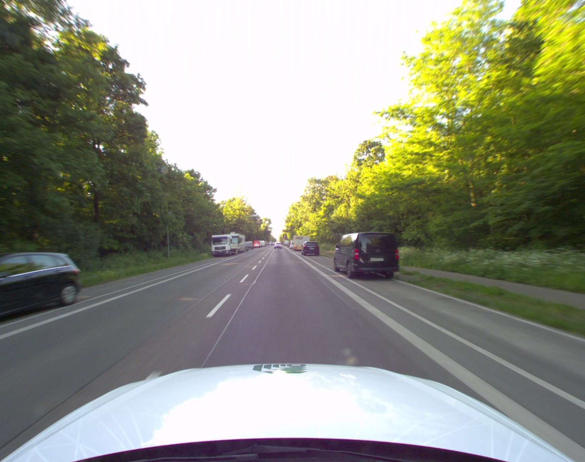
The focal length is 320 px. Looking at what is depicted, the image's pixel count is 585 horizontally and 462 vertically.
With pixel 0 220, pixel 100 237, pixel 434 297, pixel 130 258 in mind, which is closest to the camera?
pixel 434 297

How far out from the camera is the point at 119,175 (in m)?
24.3

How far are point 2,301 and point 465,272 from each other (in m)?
16.8

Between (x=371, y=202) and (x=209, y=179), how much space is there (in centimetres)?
4718

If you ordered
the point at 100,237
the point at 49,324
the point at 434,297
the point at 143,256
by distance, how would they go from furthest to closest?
the point at 143,256
the point at 100,237
the point at 434,297
the point at 49,324

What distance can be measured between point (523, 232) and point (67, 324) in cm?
1941

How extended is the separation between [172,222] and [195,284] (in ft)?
97.1

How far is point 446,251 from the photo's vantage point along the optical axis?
19122 mm

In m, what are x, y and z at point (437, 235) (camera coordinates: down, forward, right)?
(0.29, 19.74, 8.51)

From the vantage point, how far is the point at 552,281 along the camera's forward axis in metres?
10.8

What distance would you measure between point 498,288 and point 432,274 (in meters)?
5.86

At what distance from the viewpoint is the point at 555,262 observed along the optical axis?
11.5m

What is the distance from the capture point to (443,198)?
66.3 feet

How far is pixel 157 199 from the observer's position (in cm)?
3419

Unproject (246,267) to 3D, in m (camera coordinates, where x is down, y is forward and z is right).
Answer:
(2.23, 19.92, -2.91)

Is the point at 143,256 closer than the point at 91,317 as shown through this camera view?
No

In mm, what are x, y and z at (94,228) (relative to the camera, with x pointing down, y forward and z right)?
(-159, 20874, -13243)

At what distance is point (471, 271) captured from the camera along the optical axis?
15.1 meters

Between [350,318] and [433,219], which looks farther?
[433,219]

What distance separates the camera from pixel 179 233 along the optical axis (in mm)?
44712

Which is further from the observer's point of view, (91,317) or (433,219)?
(433,219)

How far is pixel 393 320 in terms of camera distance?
6.32m

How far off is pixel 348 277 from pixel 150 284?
8266 millimetres
